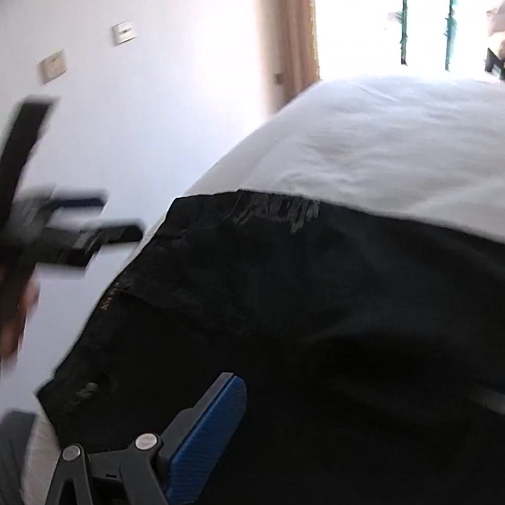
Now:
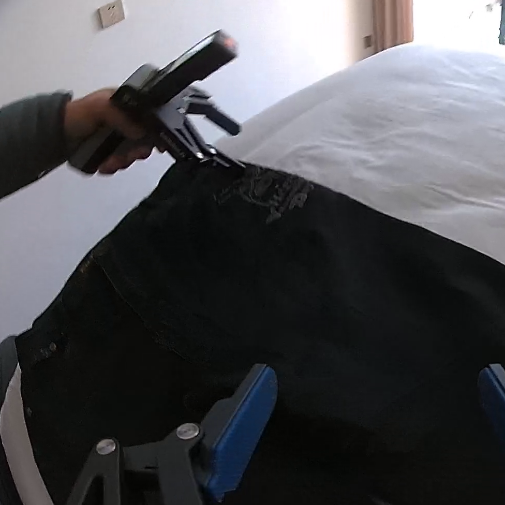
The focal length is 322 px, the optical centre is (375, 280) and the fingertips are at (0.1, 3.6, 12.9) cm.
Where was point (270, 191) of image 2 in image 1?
[284, 209]
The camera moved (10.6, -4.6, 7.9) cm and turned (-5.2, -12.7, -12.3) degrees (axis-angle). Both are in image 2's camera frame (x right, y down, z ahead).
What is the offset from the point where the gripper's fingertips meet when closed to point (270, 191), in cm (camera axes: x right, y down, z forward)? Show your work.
In image 1: (284, 209)
Lens distortion: small
Corrected for the turn = (284, 209) rotated by (5.2, 12.7, 12.3) degrees = (376, 170)
Disparity in x = 376 - 270 = 106 px
Pixels from centre = 376 - 375 = 1 px
Depth = (focal length · move right - pixels from centre · move ahead) / disparity = (322 · 10.6 - 1 · 7.9) / 106 = (3413.2 - 7.9) / 106 = 3405.3 / 106 = 32.1 cm
Right of the camera ≈ -11.2 cm
Down from the camera ≈ -9.4 cm
Offset = (right, down, depth) - fingertips = (-11.2, -9.4, 32.1) - (0.1, 3.6, 12.9) = (-11.3, -13.0, 19.2) cm
Would the fingertips close on that exact spot? no
